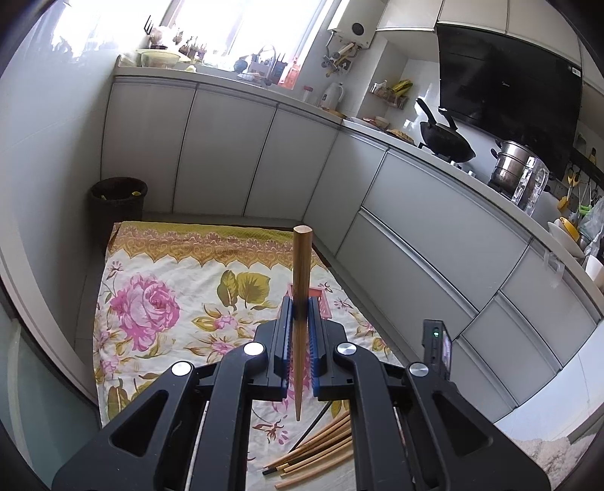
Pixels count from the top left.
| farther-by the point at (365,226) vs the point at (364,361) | 100.8 cm. |
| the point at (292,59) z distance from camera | 131.9 cm. |
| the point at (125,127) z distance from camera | 67.9 cm. |
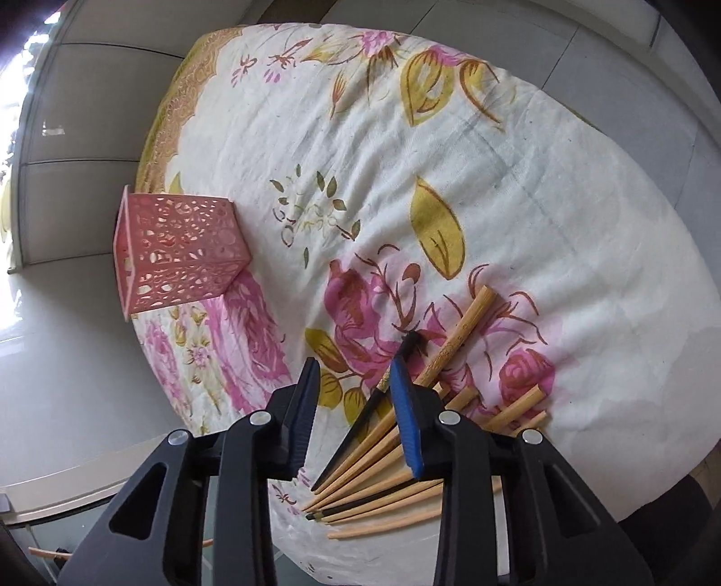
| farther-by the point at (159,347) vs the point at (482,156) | 27.5 cm. |
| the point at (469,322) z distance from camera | 12.3 cm. |
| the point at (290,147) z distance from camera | 17.4 cm. |
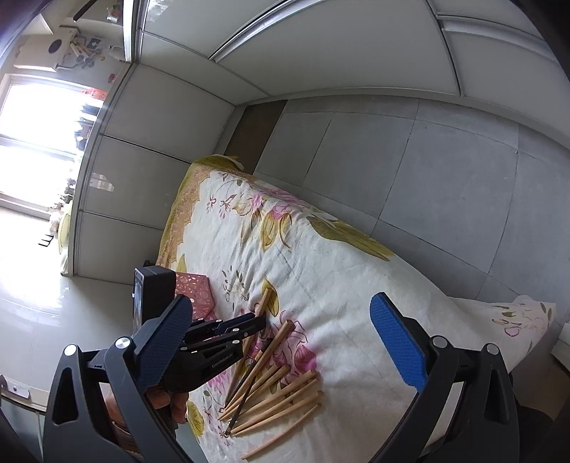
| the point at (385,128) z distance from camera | 50.8 cm. |
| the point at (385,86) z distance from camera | 42.1 cm. |
